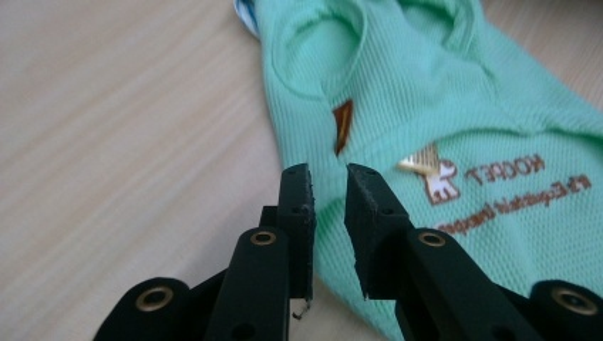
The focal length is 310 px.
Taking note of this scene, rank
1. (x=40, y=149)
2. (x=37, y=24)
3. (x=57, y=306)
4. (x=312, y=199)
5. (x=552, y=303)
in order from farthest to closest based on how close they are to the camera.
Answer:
(x=37, y=24), (x=40, y=149), (x=57, y=306), (x=312, y=199), (x=552, y=303)

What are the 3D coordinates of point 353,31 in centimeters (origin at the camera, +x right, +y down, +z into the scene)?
(3.0, -8.2, 18.1)

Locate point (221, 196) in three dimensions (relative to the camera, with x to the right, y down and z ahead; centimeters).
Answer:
(-3.9, 1.3, 15.1)

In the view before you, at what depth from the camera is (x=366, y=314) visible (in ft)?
0.352

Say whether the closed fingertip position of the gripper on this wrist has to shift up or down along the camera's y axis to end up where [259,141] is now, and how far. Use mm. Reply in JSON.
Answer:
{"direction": "up", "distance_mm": 23}

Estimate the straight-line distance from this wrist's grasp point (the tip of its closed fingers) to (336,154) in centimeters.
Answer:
3.4

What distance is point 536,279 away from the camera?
0.124m

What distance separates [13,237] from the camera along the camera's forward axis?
141mm

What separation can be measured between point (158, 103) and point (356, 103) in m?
0.110

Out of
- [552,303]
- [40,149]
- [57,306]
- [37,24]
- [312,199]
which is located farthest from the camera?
[37,24]

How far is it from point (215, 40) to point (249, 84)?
0.140ft

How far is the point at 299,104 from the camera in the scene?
166 mm

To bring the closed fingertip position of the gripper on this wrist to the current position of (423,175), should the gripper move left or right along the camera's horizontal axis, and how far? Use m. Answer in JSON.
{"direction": "right", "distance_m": 0.051}

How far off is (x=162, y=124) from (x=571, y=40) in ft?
0.850

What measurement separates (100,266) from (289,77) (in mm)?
132

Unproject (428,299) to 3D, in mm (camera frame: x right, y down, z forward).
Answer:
(24, 24, 58)

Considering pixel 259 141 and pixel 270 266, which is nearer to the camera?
pixel 270 266

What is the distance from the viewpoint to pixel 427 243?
0.069 metres

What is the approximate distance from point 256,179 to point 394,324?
88mm

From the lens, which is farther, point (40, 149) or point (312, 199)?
point (40, 149)

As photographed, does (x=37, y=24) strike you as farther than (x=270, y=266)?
Yes

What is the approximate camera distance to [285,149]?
0.508ft

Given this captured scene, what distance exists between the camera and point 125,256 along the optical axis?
0.139m

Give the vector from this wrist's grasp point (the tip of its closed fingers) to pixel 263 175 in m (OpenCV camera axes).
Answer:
(-0.029, -0.005, 0.042)

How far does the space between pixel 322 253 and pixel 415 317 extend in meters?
0.057

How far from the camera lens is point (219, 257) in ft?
0.456

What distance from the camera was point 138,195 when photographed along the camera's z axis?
5.93 inches
